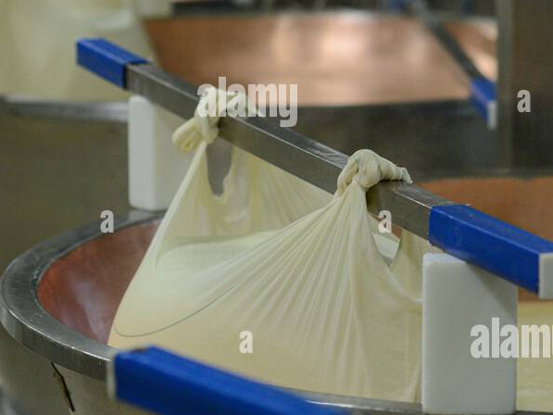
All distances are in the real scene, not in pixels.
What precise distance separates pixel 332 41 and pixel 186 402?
8.85 ft

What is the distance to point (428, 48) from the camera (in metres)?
3.84

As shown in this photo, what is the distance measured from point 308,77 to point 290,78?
43 mm

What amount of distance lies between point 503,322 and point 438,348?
68 millimetres

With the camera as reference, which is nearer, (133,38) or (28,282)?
(28,282)

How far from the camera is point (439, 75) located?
381 cm

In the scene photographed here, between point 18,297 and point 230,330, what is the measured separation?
26cm

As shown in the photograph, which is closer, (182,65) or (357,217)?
(357,217)

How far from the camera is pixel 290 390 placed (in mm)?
1784

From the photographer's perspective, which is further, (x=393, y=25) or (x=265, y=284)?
(x=393, y=25)

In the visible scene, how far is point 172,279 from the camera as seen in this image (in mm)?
2067

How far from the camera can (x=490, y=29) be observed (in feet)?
12.4

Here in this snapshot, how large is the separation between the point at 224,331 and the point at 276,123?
28 centimetres

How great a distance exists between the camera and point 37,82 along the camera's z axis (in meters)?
3.49

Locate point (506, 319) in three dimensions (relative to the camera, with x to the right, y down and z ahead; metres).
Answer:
(0.22, 0.11, 1.65)

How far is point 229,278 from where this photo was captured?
1997mm

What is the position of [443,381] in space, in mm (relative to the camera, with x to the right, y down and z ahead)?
(163, 170, 1681)

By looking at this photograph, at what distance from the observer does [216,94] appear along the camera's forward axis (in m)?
2.15

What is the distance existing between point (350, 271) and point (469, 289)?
28cm

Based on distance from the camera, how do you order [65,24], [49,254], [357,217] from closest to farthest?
[357,217] → [49,254] → [65,24]

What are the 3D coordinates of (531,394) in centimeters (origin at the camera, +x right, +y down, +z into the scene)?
(31, 23, 212)

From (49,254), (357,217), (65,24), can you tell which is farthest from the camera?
(65,24)

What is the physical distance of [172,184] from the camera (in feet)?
7.98
